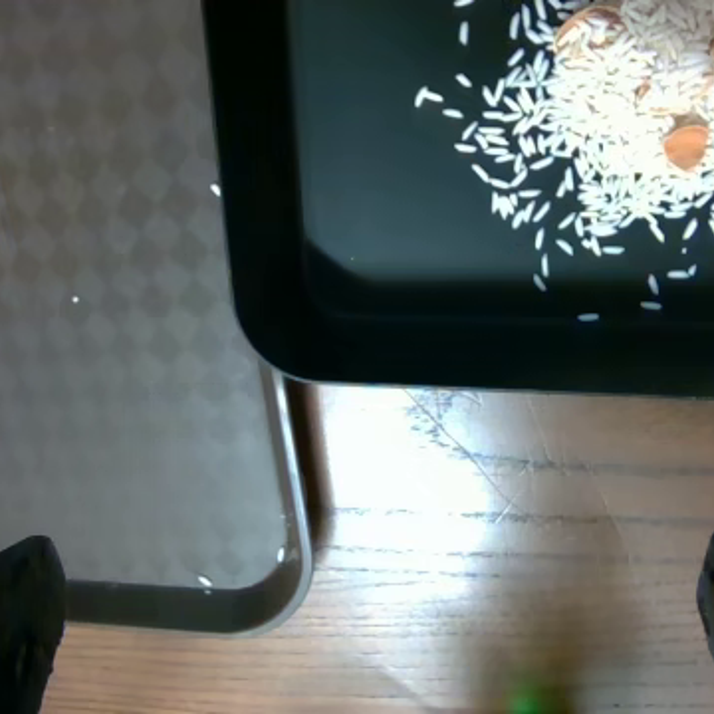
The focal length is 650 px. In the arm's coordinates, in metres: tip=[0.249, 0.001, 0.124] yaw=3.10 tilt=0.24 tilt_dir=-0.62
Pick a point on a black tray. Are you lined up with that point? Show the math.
Black tray: at (385, 296)
Spot straight below the gripper: (445, 357)
Gap right in the picture ≈ -0.024 m
Gap up in the picture ≈ 0.014 m
Picture right, in the arm's axes = (cos(yaw), sin(yaw)) = (cos(3.10), sin(3.10)) = (-0.999, 0.042)
Picture up, in the arm's axes = (-sin(yaw), cos(yaw)) = (-0.042, -0.999)
Move = gap right · picture right + gap up · picture up = -0.024 · (-0.999, 0.042) + 0.014 · (-0.042, -0.999) = (0.023, -0.015) m
Target = tip + move = (0.249, 0.001) + (0.023, -0.015) = (0.272, -0.014) m
Distance to move = √(0.023² + (-0.015)²) = 0.027 m
Lined up (within 0.02 m)? 0.027 ≥ 0.02, so no
